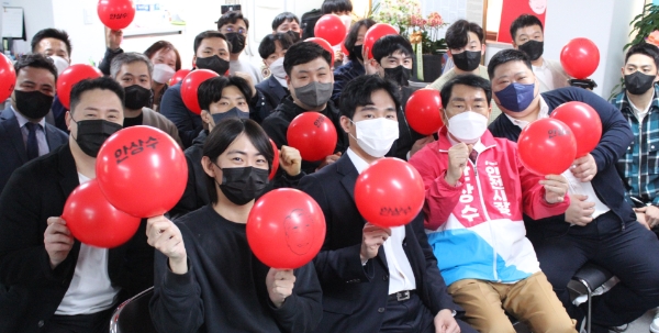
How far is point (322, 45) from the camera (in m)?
4.14
